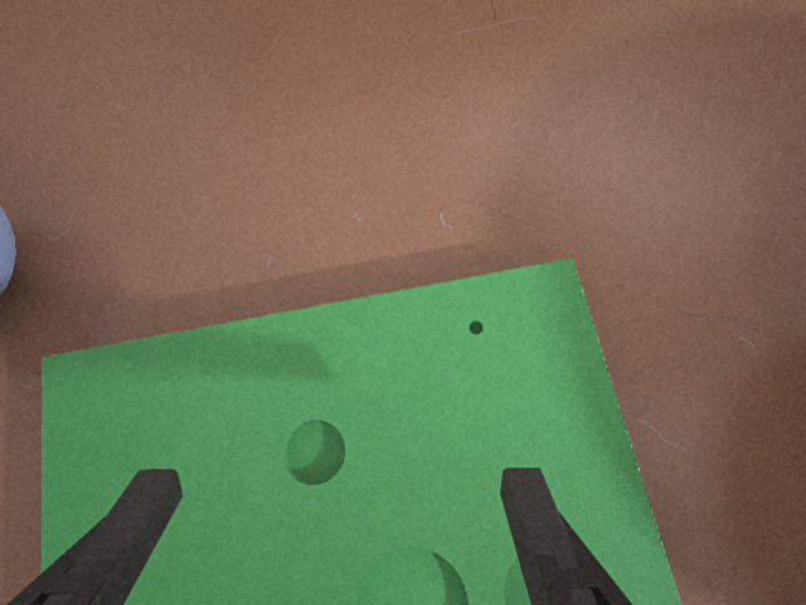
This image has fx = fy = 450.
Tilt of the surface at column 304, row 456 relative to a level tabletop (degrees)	0°
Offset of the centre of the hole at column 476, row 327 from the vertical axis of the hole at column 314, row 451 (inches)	2.3in
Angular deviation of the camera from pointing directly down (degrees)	15°
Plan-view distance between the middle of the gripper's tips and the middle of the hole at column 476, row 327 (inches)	2.1in
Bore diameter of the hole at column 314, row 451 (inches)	0.7in
